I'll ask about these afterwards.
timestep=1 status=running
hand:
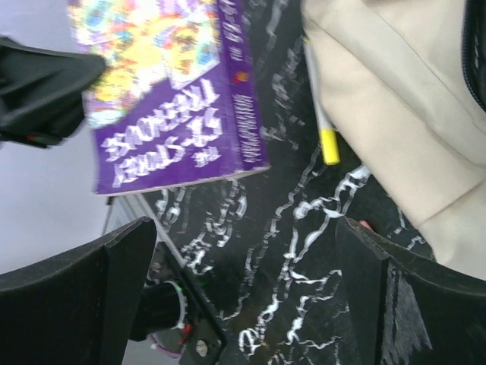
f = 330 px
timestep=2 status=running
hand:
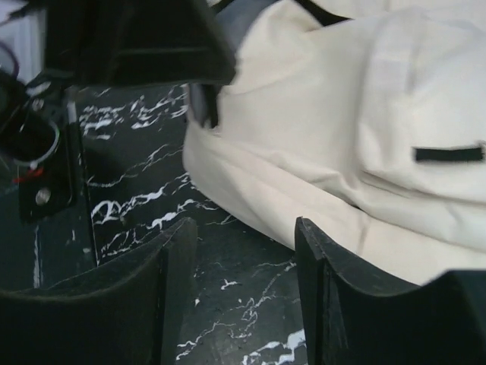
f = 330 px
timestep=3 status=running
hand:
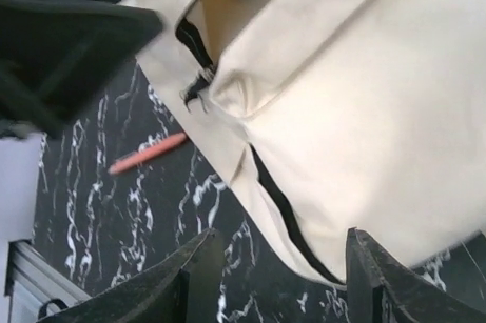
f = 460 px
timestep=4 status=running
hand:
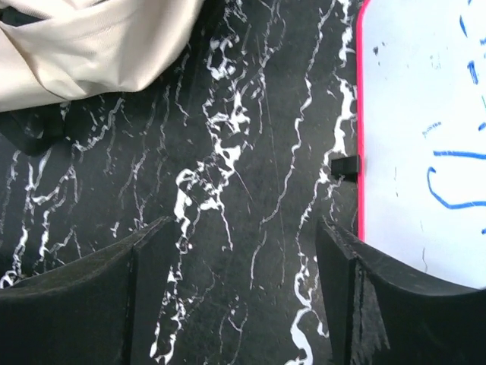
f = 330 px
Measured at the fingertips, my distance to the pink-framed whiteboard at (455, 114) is 4.9 inches.
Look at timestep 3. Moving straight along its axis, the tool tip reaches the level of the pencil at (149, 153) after 10.7 inches.
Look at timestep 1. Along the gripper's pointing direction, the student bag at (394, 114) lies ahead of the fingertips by 4.2 inches.
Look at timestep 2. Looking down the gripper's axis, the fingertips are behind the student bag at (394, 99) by 4.9 inches.
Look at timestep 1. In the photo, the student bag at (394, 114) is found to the right of the gripper.
